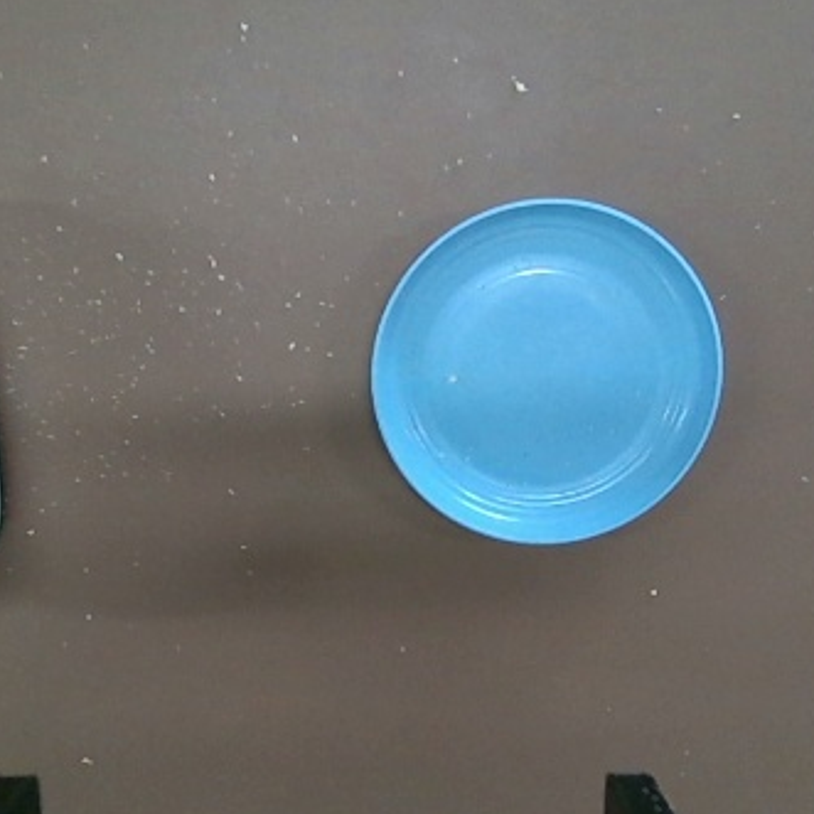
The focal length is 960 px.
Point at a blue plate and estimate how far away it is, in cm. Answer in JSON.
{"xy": [552, 347], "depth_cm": 55.0}
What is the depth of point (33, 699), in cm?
61.0
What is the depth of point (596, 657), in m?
0.603
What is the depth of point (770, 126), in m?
0.530
